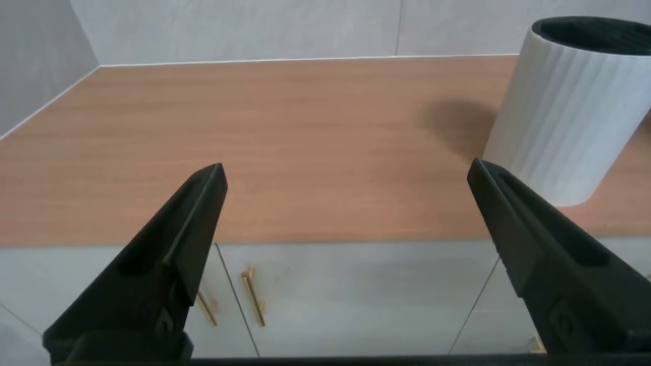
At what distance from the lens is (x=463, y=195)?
0.463 m

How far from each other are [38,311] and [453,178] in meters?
0.721

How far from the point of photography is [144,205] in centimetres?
45.4

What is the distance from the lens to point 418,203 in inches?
17.82

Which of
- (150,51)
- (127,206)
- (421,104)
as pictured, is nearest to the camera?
(127,206)

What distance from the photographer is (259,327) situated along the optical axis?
61.9cm

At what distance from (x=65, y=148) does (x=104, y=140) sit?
0.062 meters

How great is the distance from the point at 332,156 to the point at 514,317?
47.5 centimetres

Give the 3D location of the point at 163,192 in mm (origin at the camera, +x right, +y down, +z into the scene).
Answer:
(-232, 8, 472)

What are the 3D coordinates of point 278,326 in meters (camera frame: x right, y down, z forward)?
(-0.086, 0.264, 0.617)

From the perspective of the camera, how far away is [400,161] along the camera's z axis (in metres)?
0.531

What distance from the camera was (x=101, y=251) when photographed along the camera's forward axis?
1.390 ft

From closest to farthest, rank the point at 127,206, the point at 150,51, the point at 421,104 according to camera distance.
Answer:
1. the point at 127,206
2. the point at 421,104
3. the point at 150,51

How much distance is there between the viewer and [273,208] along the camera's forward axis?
0.446 meters

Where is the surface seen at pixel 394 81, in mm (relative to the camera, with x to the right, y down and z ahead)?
(168, -252, 786)

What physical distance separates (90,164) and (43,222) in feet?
0.422

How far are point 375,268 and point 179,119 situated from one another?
46.9 centimetres

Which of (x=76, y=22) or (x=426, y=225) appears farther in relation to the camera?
(x=76, y=22)

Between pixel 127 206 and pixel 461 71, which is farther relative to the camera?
pixel 461 71

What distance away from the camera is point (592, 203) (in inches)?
17.83

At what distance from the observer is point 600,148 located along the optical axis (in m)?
0.383

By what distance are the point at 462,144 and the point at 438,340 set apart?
16.18 inches

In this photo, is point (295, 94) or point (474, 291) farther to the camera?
point (295, 94)
